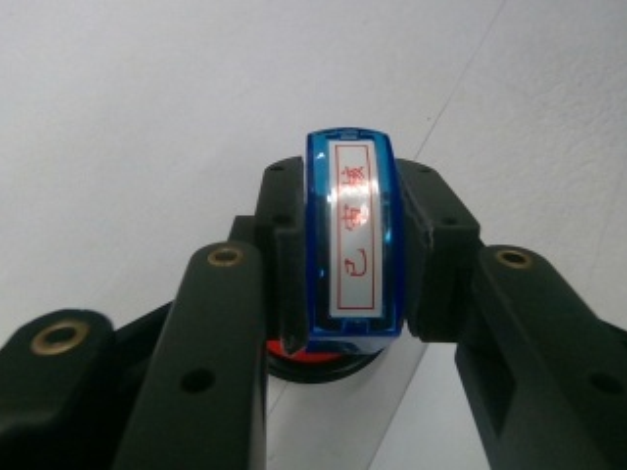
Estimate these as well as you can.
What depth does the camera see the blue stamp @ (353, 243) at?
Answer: around 10 centimeters
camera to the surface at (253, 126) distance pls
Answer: around 20 centimeters
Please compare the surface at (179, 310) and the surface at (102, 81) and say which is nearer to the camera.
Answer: the surface at (179, 310)
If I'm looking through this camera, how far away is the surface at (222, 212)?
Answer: around 18 centimeters
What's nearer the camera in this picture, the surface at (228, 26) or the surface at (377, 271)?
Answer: the surface at (377, 271)
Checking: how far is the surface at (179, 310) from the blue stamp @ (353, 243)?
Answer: around 5 centimeters
